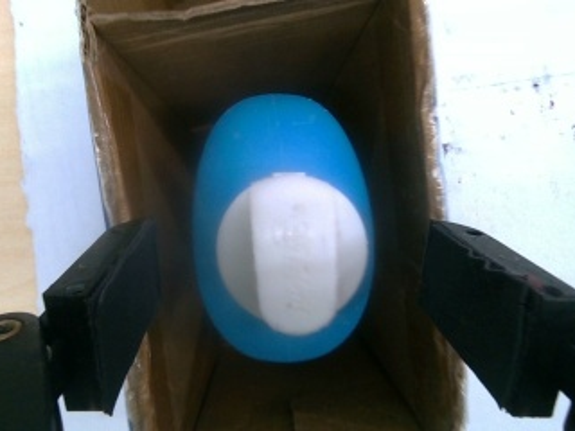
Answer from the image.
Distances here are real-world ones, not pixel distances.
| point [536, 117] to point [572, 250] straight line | 96 mm |
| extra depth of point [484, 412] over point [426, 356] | 163 mm |
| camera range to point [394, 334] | 156 mm |
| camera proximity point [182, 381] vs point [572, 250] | point [182, 381] |
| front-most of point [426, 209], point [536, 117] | point [426, 209] |
